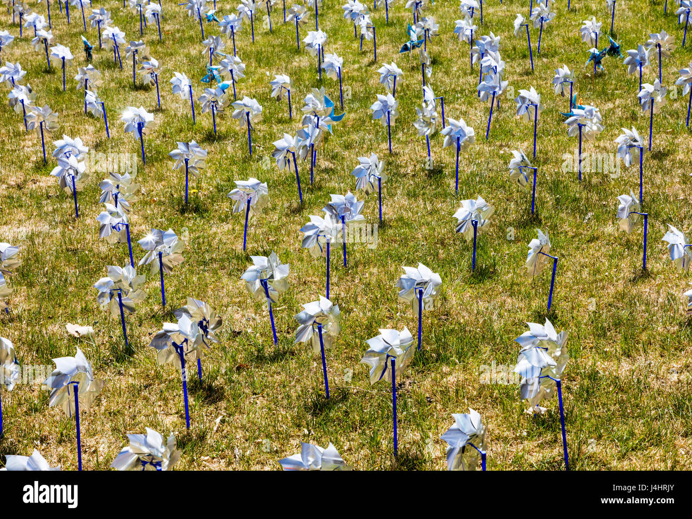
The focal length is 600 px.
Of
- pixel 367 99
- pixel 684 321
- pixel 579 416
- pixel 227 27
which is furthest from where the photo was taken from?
pixel 227 27

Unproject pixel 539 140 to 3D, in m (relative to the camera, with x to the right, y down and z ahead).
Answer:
(2.23, -1.37, 6.89)

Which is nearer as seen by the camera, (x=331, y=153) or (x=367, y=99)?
(x=331, y=153)

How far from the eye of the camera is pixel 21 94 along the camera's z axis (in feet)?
23.2

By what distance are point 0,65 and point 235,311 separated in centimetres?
796

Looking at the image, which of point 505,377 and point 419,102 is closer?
point 505,377

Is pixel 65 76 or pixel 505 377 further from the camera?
pixel 65 76

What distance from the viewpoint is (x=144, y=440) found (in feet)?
8.65

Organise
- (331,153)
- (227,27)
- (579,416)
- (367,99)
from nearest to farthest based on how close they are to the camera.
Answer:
(579,416) → (331,153) → (367,99) → (227,27)

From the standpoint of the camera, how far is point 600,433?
131 inches

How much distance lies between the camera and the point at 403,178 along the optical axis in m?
6.36

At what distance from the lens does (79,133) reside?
762cm

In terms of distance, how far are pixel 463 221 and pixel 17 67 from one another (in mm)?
6234

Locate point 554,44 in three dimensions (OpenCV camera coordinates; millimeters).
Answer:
(3271, -3377, 9393)

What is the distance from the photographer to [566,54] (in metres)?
9.09

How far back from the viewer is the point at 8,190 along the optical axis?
6397mm

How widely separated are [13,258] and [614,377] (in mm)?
4097

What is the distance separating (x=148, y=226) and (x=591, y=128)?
4.41 meters

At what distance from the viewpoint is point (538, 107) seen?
6589 mm

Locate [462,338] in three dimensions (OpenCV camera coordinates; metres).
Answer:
(0.80, 0.54, 4.12)

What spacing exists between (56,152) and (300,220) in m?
2.44

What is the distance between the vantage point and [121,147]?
7.19 metres
